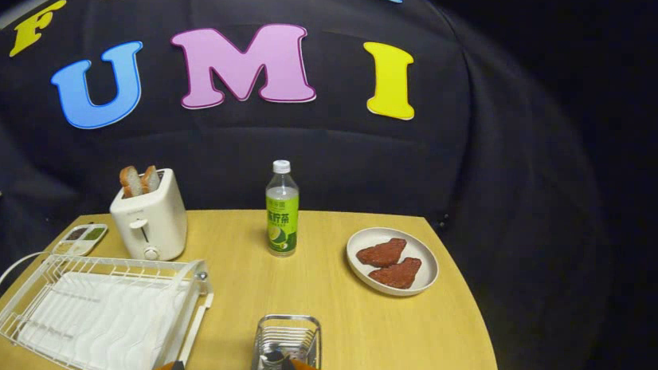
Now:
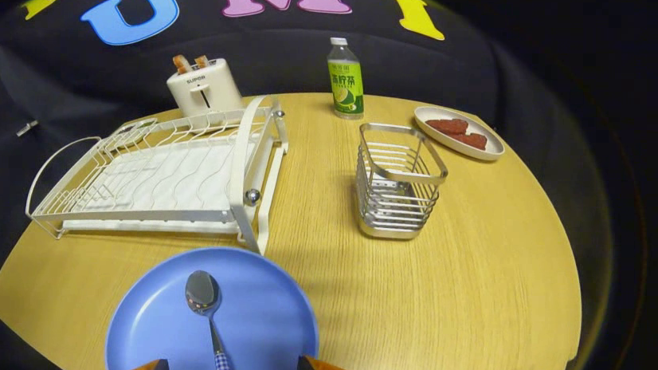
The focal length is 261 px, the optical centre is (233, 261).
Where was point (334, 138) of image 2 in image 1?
[261, 280]
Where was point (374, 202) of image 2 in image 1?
out of view
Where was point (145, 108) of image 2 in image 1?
[99, 202]
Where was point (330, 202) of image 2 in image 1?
[234, 365]
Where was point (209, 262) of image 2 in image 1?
out of view
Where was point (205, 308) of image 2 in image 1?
out of view
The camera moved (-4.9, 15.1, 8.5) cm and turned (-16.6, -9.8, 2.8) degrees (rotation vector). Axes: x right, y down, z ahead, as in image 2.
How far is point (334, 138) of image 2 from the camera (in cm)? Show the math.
In image 1: (261, 280)
Lens distortion: too large to triangulate
Depth by eye ≈ 38.9 cm
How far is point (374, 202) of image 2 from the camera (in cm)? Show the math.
In image 1: out of view, so can't triangulate
Depth by eye ≈ 22.0 cm
